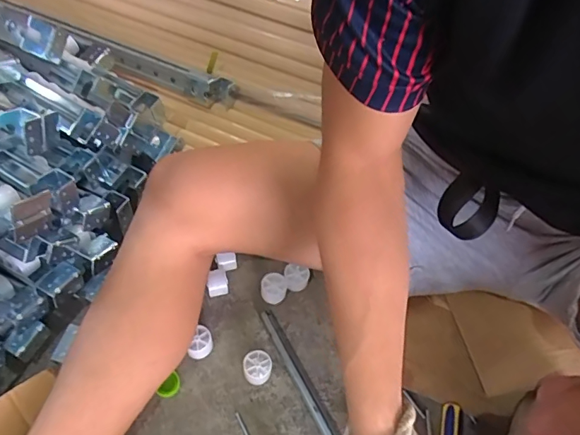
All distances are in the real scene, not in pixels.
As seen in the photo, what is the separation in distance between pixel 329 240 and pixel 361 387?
117 millimetres

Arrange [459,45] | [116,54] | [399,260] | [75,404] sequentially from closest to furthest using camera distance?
1. [459,45]
2. [399,260]
3. [75,404]
4. [116,54]

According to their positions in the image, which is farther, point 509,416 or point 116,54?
point 116,54

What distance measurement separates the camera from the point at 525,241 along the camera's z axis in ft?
1.520

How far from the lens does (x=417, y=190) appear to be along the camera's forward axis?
0.512 m

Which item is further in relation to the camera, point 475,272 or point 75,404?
point 475,272

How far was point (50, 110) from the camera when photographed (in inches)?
21.41

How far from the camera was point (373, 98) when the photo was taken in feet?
1.070

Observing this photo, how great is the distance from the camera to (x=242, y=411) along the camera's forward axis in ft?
1.742

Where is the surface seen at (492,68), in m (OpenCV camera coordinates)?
(0.107, -0.079, 0.248)

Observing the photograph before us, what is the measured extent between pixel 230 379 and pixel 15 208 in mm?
310

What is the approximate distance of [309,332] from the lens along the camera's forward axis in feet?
1.935

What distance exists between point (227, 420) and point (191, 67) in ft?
1.857

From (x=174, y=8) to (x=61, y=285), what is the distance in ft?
1.920

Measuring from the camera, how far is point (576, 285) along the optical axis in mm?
440

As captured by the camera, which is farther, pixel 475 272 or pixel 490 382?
pixel 490 382

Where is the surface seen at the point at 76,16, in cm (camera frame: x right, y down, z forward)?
(-43.0, -40.5, 88.8)

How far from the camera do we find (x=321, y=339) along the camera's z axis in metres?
0.588

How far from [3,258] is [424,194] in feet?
1.637

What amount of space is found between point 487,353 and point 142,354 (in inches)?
16.32

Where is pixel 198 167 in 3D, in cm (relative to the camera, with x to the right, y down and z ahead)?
(-10.1, -5.5, 49.1)

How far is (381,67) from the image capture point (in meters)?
0.303

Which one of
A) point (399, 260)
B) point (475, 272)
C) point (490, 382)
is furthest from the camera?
point (490, 382)
